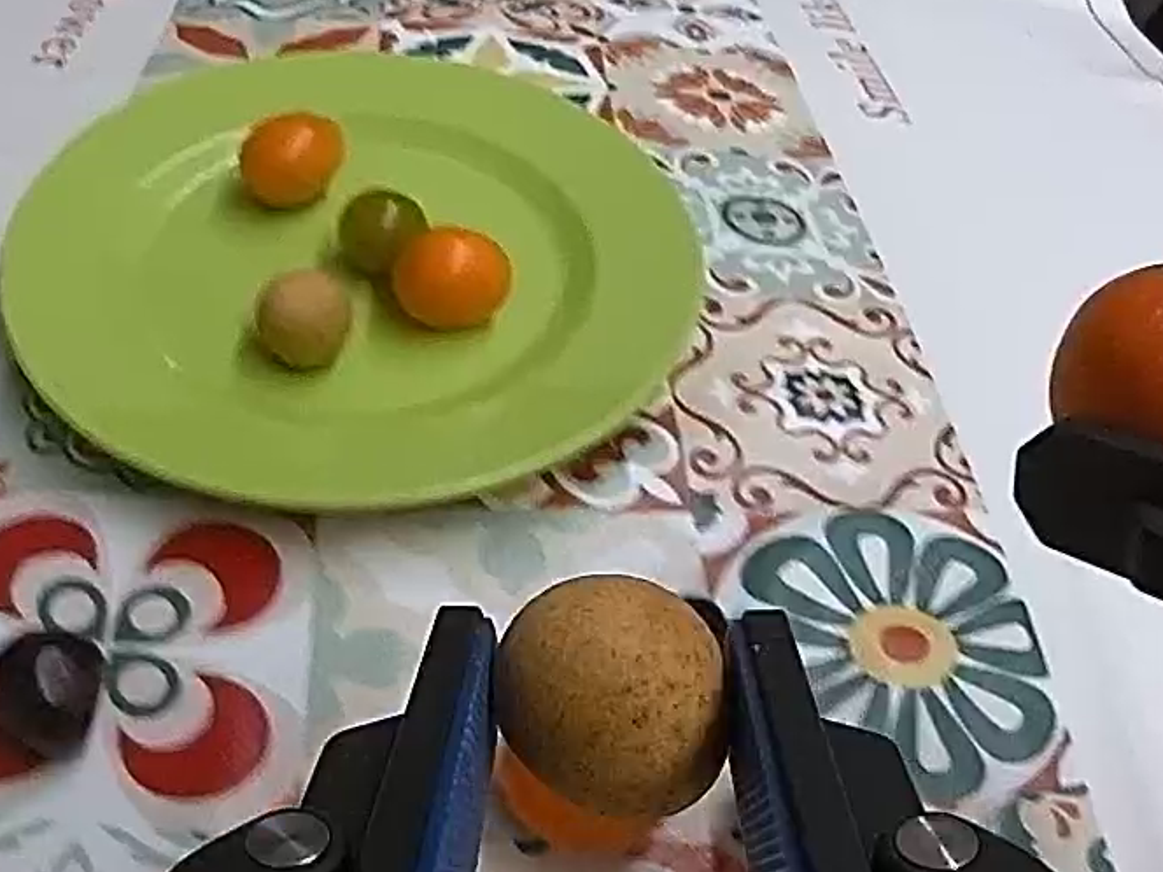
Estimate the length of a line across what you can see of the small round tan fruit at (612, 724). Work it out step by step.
Physical size ≈ 2.6 cm
Endpoints: (612, 575), (612, 818)
Size in the image = 818 − 575 = 243 px
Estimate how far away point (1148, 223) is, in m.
0.456
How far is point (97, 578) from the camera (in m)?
0.243
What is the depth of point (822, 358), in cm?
34.5
